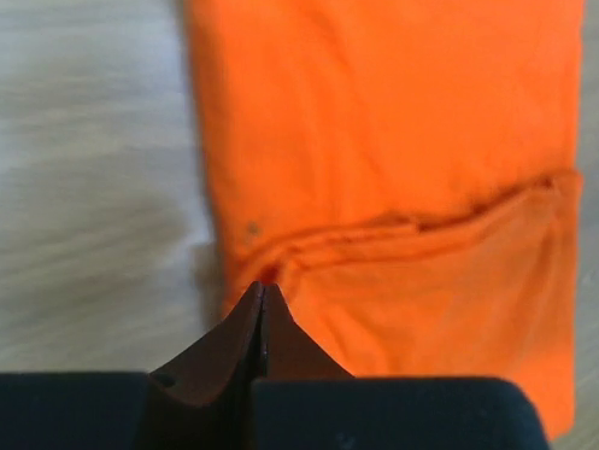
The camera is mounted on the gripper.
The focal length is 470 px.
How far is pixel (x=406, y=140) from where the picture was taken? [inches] I'd say 8.6 in.
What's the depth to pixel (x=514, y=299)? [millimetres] About 277 mm.
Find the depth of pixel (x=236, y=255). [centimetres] It's 18.6 cm away.
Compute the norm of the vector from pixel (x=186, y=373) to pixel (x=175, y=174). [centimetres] It's about 11.1 cm.
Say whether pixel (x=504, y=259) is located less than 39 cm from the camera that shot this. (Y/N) Y
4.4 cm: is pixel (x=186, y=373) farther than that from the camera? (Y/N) Y
